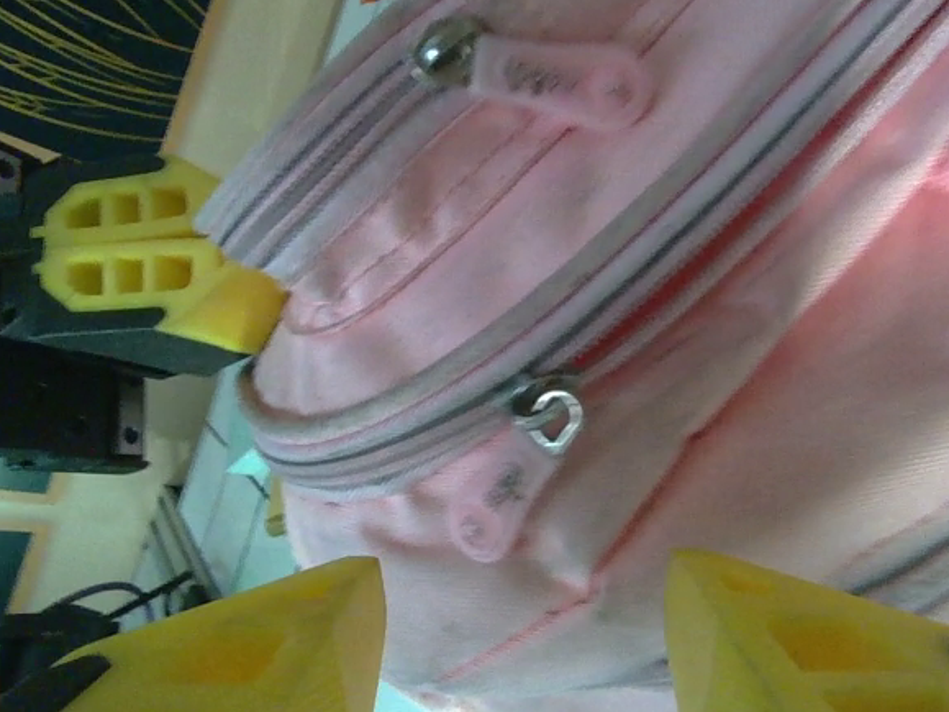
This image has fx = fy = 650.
(1) Should the end effector go left or right so it's aligned with the backpack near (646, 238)?
Solution: right
(2) How far in front of the end effector tip, along its axis, is the backpack? I need it in cm.
Solution: 3
(3) tell me up or down in the wrist image to point at the backpack
Solution: up
